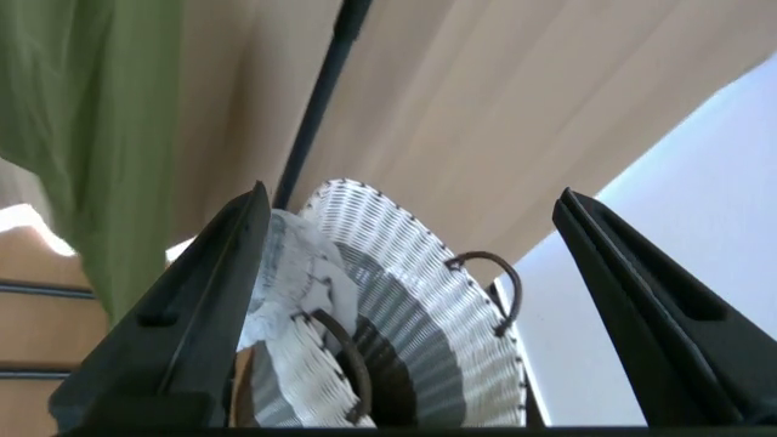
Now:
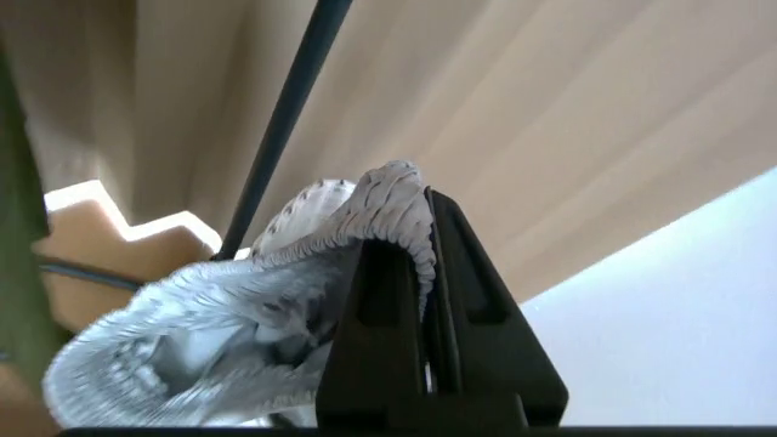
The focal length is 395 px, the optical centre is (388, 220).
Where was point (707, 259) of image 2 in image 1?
[644, 192]
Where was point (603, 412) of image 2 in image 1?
[585, 337]
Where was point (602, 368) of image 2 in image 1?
[579, 301]
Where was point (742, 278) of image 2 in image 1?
[671, 202]
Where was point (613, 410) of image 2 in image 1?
[593, 334]
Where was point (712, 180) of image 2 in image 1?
[635, 126]
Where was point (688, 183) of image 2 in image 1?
[618, 132]
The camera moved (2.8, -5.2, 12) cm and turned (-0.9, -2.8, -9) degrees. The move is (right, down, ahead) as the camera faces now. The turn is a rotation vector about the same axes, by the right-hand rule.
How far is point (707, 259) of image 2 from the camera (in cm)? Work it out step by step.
Match in image 1: (644, 192)
Lens distortion: small
Without the rotation = (644, 192) rotated by (0.9, 2.8, 9) degrees = (674, 228)
Parallax in x = 674 − 707 = -33 px
Pixels from centre = 674 − 388 = 286 px
Depth = (focal length × move right − pixels from centre × move ahead) ÷ parallax = (395 × 2.8 − 286 × 12) ÷ (-33) = (1106 − 3432) ÷ (-33) = -2326 ÷ (-33) = 70.5 cm
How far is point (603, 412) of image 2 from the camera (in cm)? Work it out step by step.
Match in image 1: (585, 337)
Lens distortion: small
Without the rotation = (585, 337) rotated by (0.9, 2.8, 9) degrees = (588, 365)
Parallax in y = 365 − 412 = -47 px
Pixels from centre = 365 − 220 = 145 px
Depth = (focal length × move down − pixels from centre × move ahead) ÷ parallax = (395 × (-5.2) − 145 × 12) ÷ (-47) = (-2054 − 1740) ÷ (-47) = -3794 ÷ (-47) = 80.7 cm
